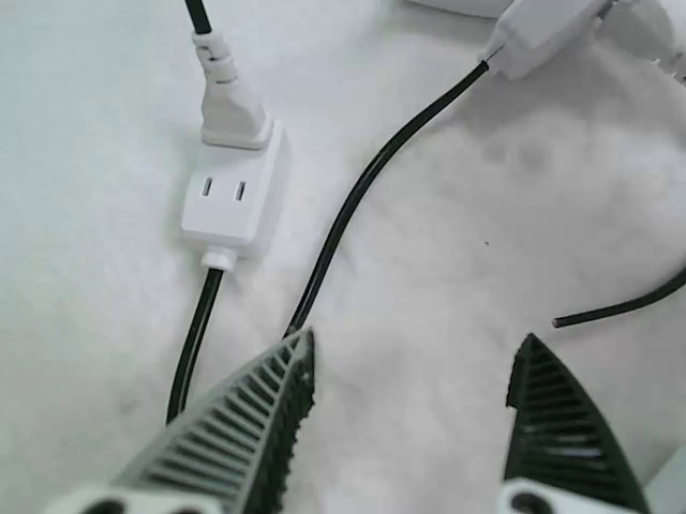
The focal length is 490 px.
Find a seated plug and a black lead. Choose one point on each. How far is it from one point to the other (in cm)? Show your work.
Seated plug: pixel (227, 106), depth ≈ 13.7 cm
Black lead: pixel (343, 214), depth ≈ 16.3 cm
Gap across the image ≈ 4.4 cm
Depth gap = 16.3 - 13.7 = 2.6 cm
Total distance = √(gap across the image² + depth gap²) = √(4.4² + 2.6²) = 5.1 cm
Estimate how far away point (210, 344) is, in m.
0.16
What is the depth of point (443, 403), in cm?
15.4
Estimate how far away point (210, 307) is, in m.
0.16
